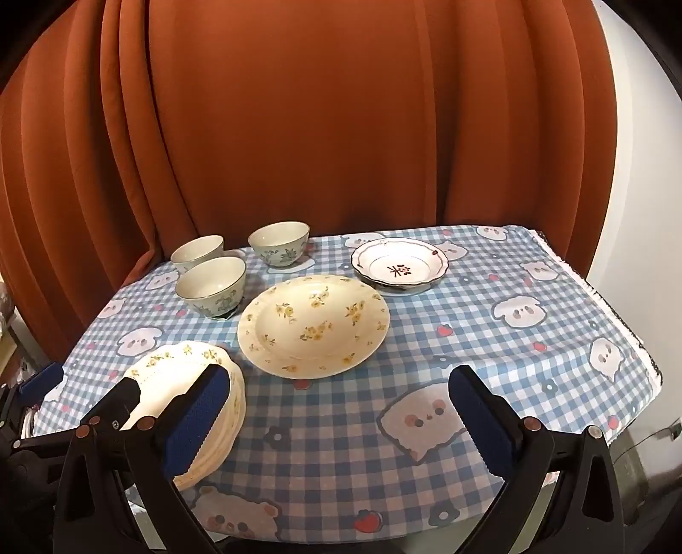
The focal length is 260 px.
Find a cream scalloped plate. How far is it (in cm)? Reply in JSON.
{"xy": [311, 326], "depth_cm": 37.2}
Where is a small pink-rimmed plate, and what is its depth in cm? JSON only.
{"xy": [401, 262], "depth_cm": 49.5}
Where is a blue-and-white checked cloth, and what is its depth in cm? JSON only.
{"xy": [311, 470], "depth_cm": 21.1}
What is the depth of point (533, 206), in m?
0.580
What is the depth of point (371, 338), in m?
0.307
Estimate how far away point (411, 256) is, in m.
0.508
